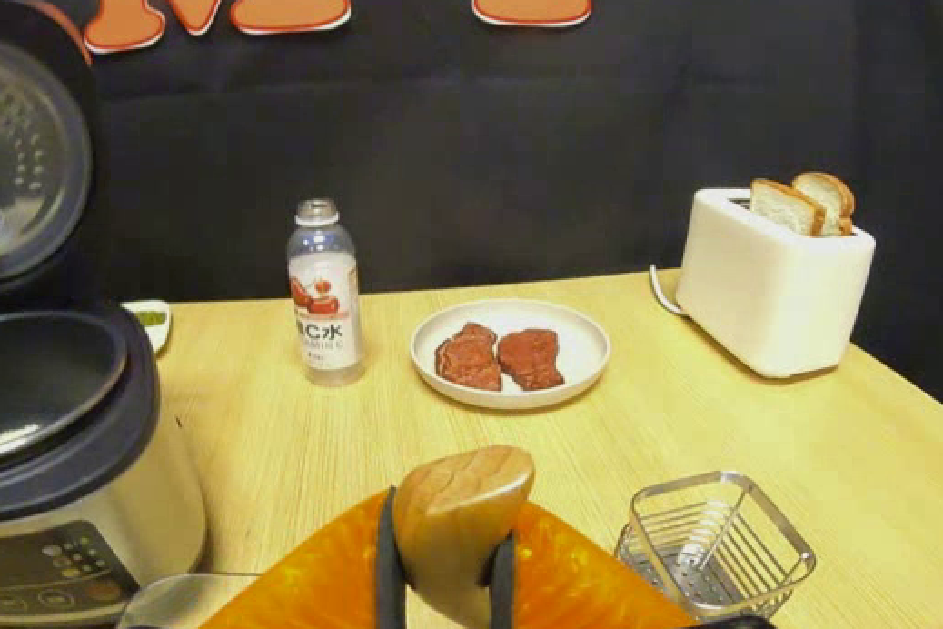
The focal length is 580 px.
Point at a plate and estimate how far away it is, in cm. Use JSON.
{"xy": [507, 317], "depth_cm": 67.2}
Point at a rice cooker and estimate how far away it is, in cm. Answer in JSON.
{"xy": [6, 453], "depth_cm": 19.2}
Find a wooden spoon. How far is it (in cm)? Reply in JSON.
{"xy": [458, 502], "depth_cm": 10.7}
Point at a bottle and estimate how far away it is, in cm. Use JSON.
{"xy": [322, 253], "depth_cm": 52.2}
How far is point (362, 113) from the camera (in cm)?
73.4
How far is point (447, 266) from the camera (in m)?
0.83
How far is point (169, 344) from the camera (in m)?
0.64
